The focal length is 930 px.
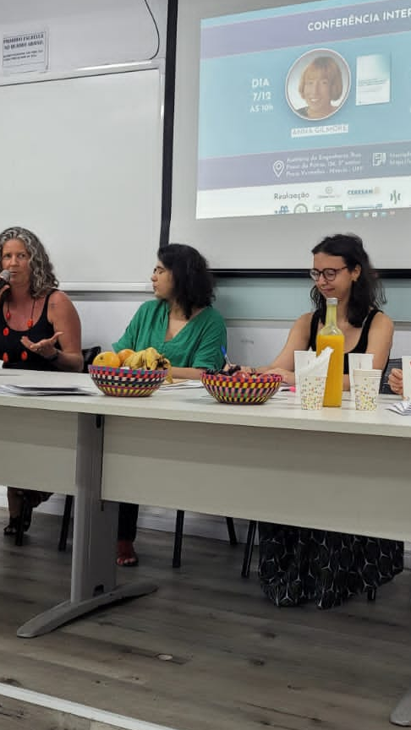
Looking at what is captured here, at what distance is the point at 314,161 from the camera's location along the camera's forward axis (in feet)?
11.4

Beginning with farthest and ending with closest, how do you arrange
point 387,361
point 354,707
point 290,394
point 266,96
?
point 266,96 → point 387,361 → point 290,394 → point 354,707

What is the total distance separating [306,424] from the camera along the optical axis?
1732mm

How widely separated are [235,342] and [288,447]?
1.62m

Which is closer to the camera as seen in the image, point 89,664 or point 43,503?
point 89,664

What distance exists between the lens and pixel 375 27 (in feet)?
10.9

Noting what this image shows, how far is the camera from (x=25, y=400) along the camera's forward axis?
2059 millimetres

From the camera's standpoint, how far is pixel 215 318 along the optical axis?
3.39 m

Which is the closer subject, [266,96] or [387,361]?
[387,361]

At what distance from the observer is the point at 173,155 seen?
3.74 m

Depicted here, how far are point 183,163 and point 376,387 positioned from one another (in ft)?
6.66

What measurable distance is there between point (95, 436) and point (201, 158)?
1.69 metres

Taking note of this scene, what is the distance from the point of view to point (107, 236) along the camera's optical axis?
393cm

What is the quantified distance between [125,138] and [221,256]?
27.2 inches

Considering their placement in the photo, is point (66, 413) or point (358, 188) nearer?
point (66, 413)

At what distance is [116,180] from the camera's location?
12.8 ft

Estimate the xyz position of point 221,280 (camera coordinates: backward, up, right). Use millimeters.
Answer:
(-3658, 334, 66)

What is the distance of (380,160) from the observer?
131 inches

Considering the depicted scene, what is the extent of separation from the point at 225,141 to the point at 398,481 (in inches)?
82.5

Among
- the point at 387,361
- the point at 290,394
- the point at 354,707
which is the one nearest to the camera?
the point at 354,707

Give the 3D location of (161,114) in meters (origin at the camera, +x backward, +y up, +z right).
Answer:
(-3.77, 1.03, -0.18)

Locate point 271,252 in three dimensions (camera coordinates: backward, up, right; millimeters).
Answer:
(-3550, 436, 253)

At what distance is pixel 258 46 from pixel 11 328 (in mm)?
1449
